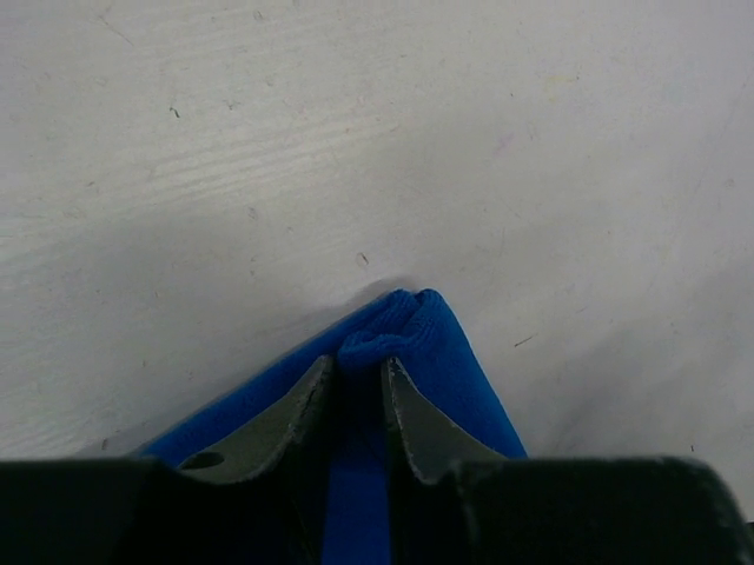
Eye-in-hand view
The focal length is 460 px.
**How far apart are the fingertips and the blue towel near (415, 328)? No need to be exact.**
3 cm.

